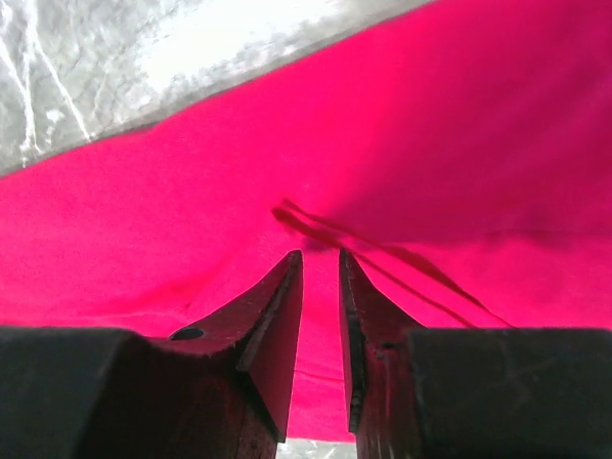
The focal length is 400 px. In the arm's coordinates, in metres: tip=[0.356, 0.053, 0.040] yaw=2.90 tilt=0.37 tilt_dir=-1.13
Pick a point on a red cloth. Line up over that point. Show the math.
Red cloth: pixel (474, 131)
Going straight down, the gripper lands at: (328, 240)
Error right in the image ≈ 0.046 m
Error up in the image ≈ 0.050 m
Image right, in the arm's axes = (cos(yaw), sin(yaw)) = (cos(2.90), sin(2.90)) = (-0.971, 0.239)
Image up, in the arm's axes = (-sin(yaw), cos(yaw)) = (-0.239, -0.971)
Move = error right × image right + error up × image up = 0.046 × (-0.971, 0.239) + 0.050 × (-0.239, -0.971) = (-0.057, -0.038) m
Goal = tip + move = (0.356, 0.053) + (-0.057, -0.038) = (0.299, 0.015) m
Distance to move = √((-0.057)² + (-0.038)²) = 0.069 m
Already lined up (within 0.02 m)? 0.069 ≥ 0.02, so no
